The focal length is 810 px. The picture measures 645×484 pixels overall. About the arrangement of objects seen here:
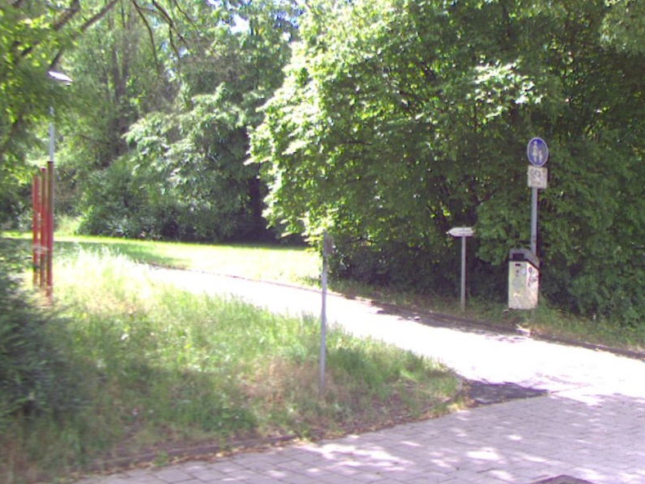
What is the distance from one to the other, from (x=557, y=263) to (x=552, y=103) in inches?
103

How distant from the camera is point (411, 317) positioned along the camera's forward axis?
12.3 meters

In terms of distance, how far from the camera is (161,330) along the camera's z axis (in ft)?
25.7

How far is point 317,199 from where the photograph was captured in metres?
18.6

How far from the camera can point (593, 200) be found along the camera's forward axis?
42.8ft

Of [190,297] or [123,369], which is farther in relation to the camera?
[190,297]

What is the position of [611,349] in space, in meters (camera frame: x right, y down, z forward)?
(3.82, 1.38, 10.82)

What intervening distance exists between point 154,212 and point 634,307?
35.3 m

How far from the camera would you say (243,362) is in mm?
7186

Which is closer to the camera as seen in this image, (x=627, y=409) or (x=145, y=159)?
(x=627, y=409)

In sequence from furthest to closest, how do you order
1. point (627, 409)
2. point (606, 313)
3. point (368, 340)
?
1. point (606, 313)
2. point (368, 340)
3. point (627, 409)

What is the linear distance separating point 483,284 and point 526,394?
7621mm

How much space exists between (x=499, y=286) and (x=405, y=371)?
765cm

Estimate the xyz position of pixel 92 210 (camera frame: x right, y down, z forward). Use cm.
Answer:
(-1285, -169, 4514)

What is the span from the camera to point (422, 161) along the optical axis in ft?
45.0

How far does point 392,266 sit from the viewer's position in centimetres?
1684

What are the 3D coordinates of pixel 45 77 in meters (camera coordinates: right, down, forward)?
(-2.63, -1.51, 7.71)

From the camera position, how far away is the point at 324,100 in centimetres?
1343

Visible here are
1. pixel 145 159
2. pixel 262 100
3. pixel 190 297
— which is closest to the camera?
pixel 190 297

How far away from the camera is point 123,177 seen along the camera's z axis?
4913 cm

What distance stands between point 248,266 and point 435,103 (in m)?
7.38

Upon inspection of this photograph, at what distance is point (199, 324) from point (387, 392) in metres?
2.23

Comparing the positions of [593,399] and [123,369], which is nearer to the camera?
[123,369]
